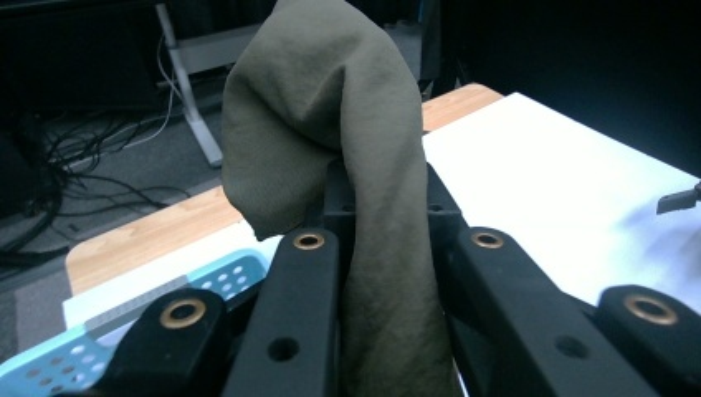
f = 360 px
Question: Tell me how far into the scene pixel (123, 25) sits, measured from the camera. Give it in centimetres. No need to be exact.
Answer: Looks like 141 cm.

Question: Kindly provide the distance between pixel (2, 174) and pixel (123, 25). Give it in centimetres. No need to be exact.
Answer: approx 70 cm

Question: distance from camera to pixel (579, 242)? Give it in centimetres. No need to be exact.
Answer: Looks like 46 cm.

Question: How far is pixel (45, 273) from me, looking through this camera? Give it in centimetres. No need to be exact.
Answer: Maybe 120 cm.

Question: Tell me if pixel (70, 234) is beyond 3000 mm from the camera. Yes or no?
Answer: no

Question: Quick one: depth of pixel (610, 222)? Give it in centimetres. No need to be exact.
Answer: About 48 cm from the camera.

